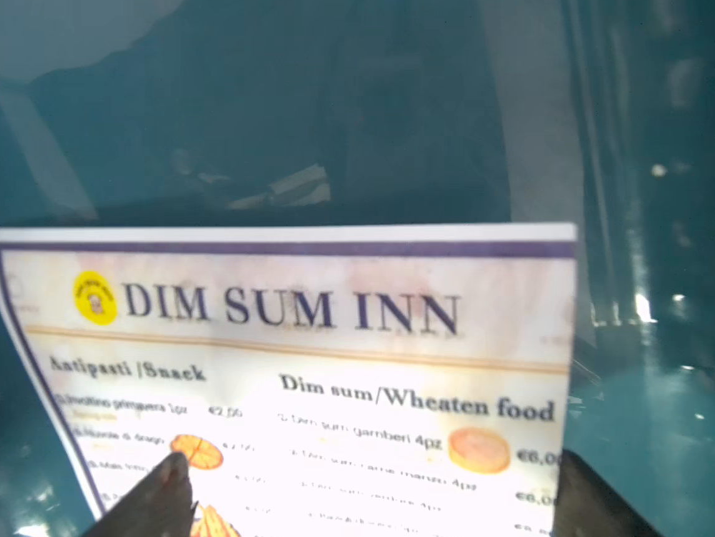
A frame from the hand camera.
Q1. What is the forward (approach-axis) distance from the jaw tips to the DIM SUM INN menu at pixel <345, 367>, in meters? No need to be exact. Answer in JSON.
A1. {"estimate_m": 0.02}

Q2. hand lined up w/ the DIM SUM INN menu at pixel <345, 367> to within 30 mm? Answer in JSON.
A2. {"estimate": true}

